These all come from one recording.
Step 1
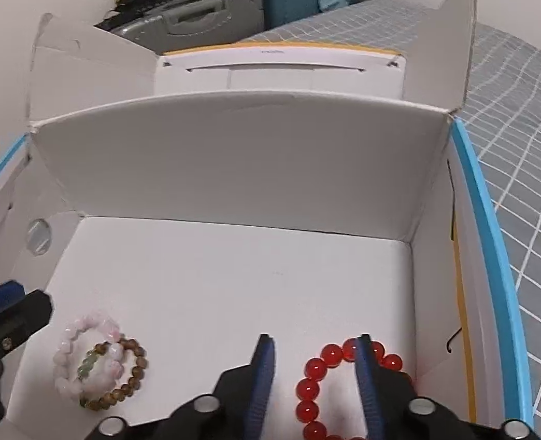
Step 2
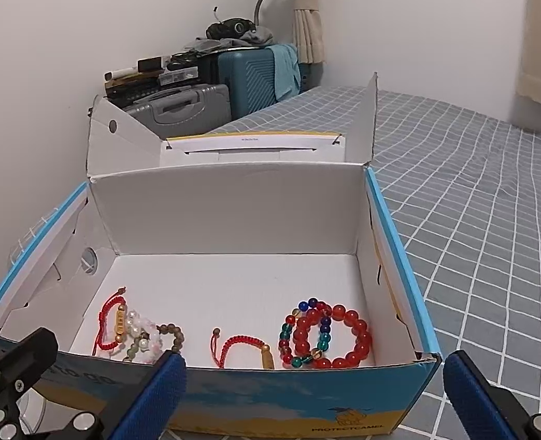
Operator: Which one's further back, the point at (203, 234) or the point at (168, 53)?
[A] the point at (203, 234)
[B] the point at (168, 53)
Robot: B
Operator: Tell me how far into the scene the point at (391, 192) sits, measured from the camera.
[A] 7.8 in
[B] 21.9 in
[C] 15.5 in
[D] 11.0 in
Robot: B
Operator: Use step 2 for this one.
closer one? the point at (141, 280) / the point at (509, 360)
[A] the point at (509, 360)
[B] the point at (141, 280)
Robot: A
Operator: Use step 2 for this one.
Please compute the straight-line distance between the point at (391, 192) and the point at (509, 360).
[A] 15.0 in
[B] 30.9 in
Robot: A
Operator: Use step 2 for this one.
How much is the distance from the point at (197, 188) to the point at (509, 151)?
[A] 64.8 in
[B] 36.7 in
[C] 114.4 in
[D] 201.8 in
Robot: B
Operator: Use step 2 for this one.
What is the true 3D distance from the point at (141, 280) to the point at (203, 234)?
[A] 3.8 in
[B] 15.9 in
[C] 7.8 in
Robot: A
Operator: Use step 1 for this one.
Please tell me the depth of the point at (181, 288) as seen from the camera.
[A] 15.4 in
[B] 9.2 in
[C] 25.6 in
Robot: B
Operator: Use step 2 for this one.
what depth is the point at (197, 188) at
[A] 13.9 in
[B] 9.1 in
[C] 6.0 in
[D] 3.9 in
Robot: A
